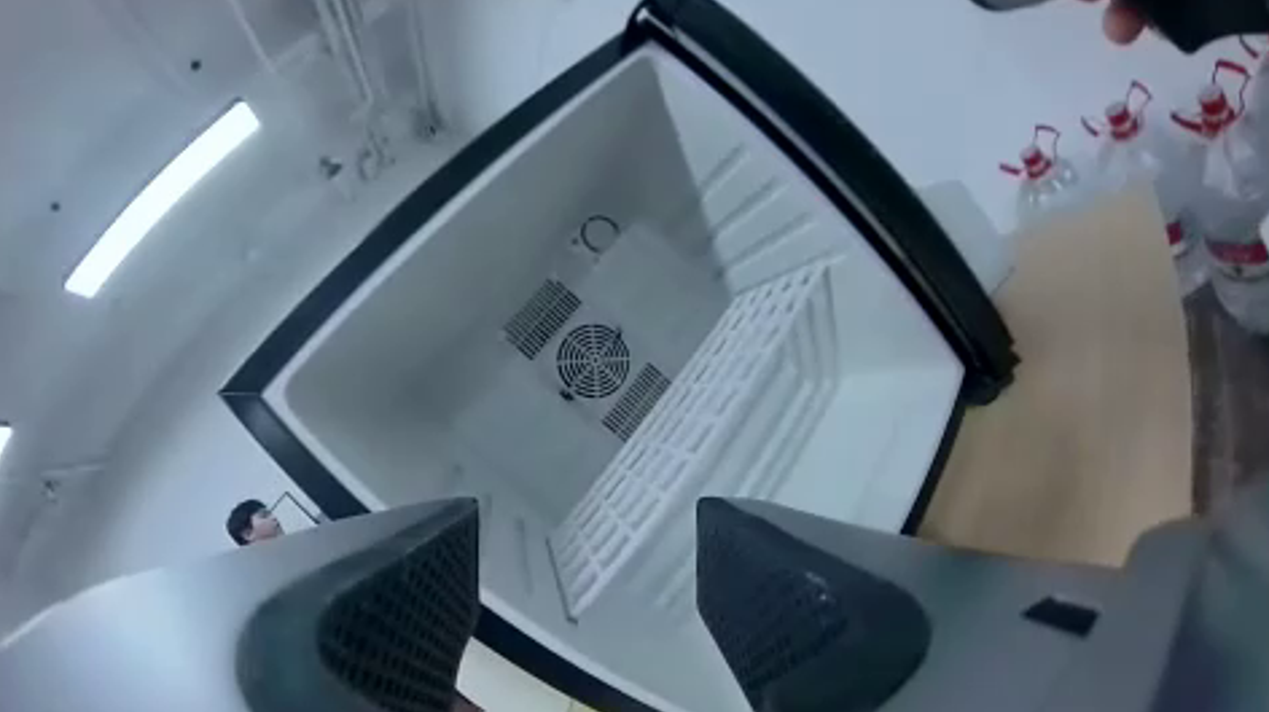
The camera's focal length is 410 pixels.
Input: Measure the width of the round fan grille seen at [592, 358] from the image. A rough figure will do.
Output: I'd say 8 cm.
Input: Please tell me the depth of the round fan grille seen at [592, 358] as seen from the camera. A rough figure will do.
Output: 45 cm.
